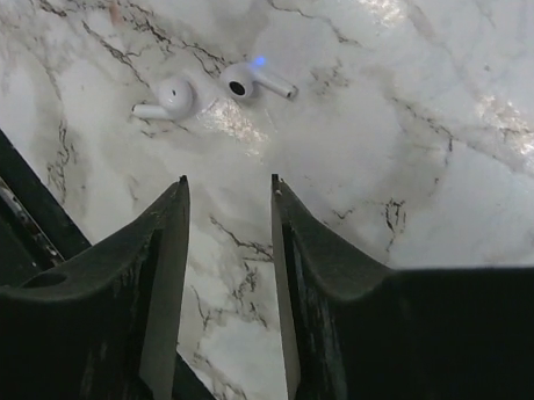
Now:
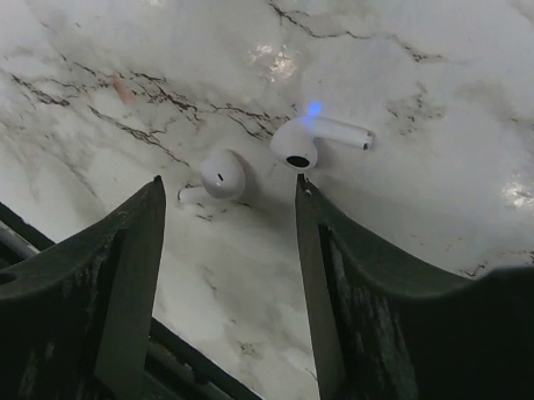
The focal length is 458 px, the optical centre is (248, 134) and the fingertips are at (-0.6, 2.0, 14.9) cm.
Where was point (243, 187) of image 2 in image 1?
[186, 112]
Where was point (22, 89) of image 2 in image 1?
out of view
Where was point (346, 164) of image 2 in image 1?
[271, 107]
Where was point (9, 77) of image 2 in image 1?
out of view
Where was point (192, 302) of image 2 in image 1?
[111, 209]
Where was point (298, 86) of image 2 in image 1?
[253, 41]
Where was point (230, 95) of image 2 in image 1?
[199, 37]
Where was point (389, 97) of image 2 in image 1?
[315, 64]
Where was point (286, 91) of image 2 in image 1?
[242, 43]
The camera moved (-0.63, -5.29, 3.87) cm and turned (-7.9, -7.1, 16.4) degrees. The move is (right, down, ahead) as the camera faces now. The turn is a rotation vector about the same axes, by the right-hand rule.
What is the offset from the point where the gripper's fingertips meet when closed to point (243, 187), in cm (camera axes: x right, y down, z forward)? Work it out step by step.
Match in image 1: (186, 112)
Lens distortion: small
Without the rotation = (186, 112) rotated by (7.9, 7.1, -16.4) degrees = (229, 60)
Parallax in y = 60 − 187 = -127 px
Pixels from centre = 60 − 134 = -74 px
Depth = (focal length × move down − pixels from centre × move ahead) / parallax = (458 × (-5.29) − (-74) × 3.87) / (-127) = (-2422.82 − (-286.38)) / (-127) = -2136.44 / (-127) = 16.8 cm
Right of the camera = (x − centre x) × depth / focal length = (243 − 248) × 16.8 / 458 = -0.2 cm
Down from the camera = (y − centre y) × depth / focal length = (187 − 134) × 16.8 / 458 = 1.9 cm
Offset = (right, down, depth) − fingertips = (-0.2, 1.9, 16.8) − (-0.6, 2.0, 14.9) = (0.4, -0.1, 1.9) cm
Would closing now pinch that exact spot? maybe
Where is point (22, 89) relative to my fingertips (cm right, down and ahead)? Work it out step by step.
Match in image 1: out of view, so can't triangulate
Estimated depth ≈ 19.3 cm
Right of the camera = (x − centre x) × depth / focal length = (22 − 248) × 19.3 / 458 = -9.5 cm
Down from the camera = (y − centre y) × depth / focal length = (89 − 134) × 19.3 / 458 = -1.9 cm
Offset = (right, down, depth) − fingertips = (-9.5, -1.9, 19.3) − (-0.6, 2.0, 14.9) = (-8.9, -3.9, 4.4) cm
Would closing now pinch that exact spot? no
